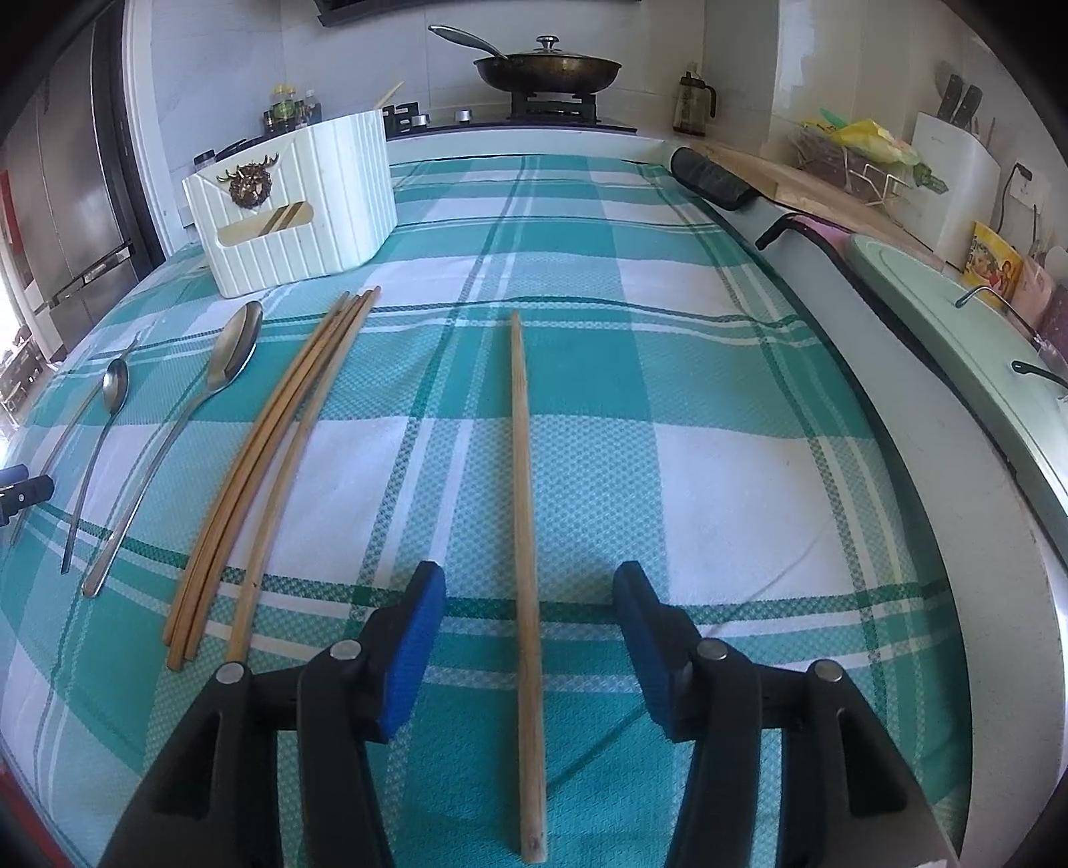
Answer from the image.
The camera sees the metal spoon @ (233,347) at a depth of 0.190 metres.
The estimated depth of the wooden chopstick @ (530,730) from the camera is 0.093 metres.
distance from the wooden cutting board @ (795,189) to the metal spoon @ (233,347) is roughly 0.414 metres
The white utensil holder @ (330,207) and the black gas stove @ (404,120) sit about 0.791 metres from each other.
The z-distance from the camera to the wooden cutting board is 0.218 metres.
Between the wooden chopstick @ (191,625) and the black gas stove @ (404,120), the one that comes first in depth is the wooden chopstick.
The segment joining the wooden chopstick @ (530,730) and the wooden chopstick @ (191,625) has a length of 0.125 metres.
